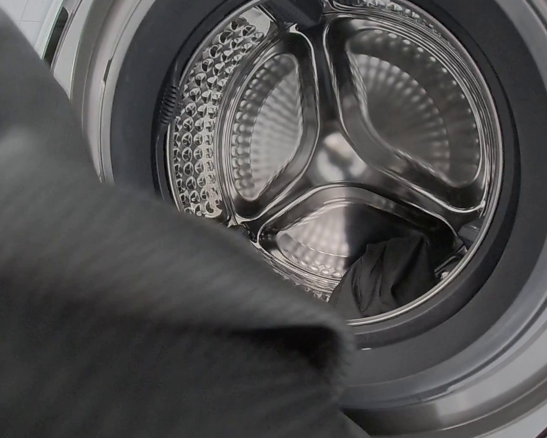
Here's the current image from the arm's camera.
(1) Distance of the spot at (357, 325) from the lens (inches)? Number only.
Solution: 7.2
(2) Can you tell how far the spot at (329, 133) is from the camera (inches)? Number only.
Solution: 13.5
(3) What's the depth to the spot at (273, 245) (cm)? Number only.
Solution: 47.8
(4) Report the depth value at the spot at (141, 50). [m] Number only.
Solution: 0.127
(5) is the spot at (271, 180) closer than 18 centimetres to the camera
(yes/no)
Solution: No
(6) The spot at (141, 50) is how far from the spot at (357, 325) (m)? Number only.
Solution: 0.291
